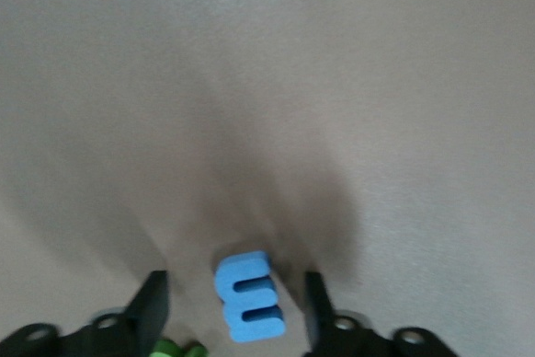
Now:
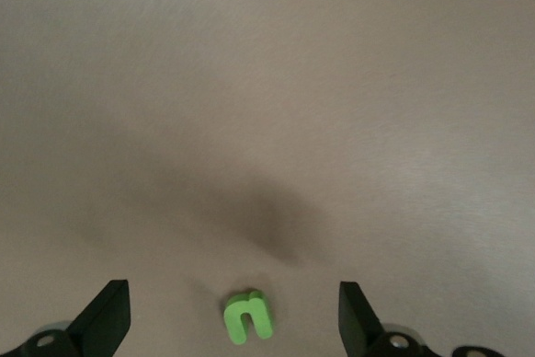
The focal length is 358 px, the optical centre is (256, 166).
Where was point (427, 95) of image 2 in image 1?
[385, 317]
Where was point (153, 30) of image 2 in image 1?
[121, 132]
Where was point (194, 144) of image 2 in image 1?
[123, 264]
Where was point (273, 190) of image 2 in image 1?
[189, 340]
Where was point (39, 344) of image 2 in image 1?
on the gripper
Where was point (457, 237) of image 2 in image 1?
out of view
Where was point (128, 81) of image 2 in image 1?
[74, 172]
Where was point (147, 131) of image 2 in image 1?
[77, 230]
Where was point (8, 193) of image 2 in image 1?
out of view
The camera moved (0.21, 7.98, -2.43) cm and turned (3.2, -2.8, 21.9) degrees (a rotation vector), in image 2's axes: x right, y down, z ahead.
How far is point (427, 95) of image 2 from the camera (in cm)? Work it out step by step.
Same point in image 1: (385, 317)
Lens distortion: small
Corrected for the turn = (385, 317) rotated by (-3.2, 2.8, -21.9) degrees = (461, 279)
Shift in y = 279 - 95 = 184 px
Pixels from centre = 279 - 166 = 113 px
Depth = (focal length · move down - pixels from centre · move ahead) / shift = (358 · 7.98 - 113 · (-2.43)) / 184 = (2856.84 - (-274.59)) / 184 = 3131.43 / 184 = 17.0 cm
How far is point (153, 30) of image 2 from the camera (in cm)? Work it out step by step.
Same point in image 1: (121, 132)
Lens distortion: small
Corrected for the turn = (121, 132) rotated by (-3.2, 2.8, -21.9) degrees = (141, 201)
Shift in y = 201 - 30 = 171 px
Pixels from centre = 201 - 166 = 35 px
Depth = (focal length · move down - pixels from centre · move ahead) / shift = (358 · 7.98 - 35 · (-2.43)) / 171 = (2856.84 - (-85.05)) / 171 = 2941.89 / 171 = 17.2 cm
